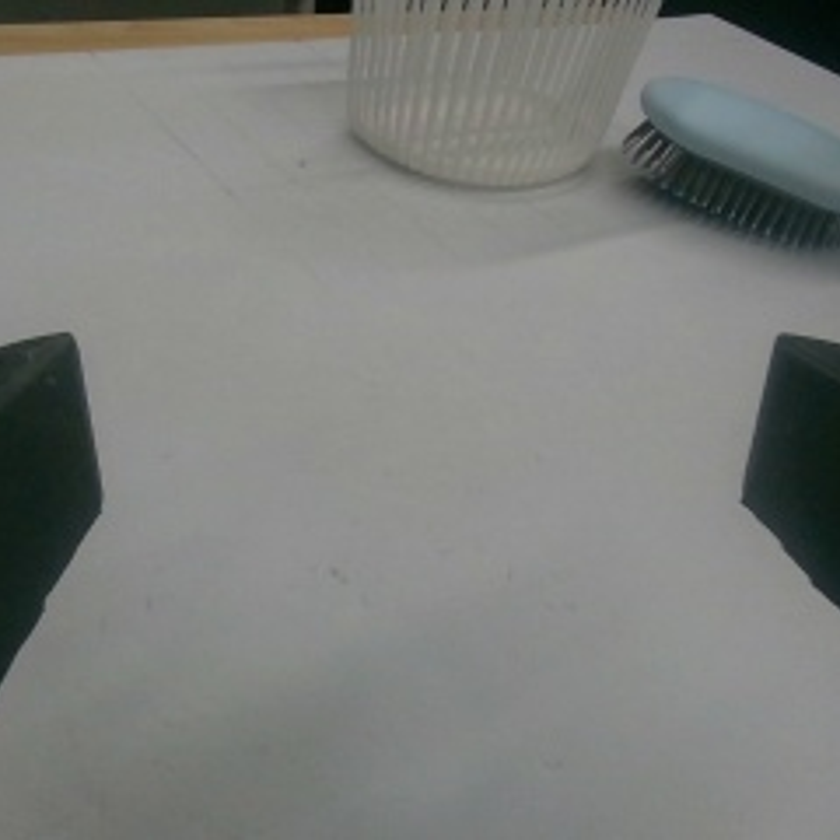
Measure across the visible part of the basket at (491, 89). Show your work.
Physical size ~ 12.0 cm
Opposite edges: (348, 92), (621, 92)
Apparent size = 621 - 348 = 273 px
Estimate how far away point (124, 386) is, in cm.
21.0
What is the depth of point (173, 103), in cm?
35.1
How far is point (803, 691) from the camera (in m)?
0.177
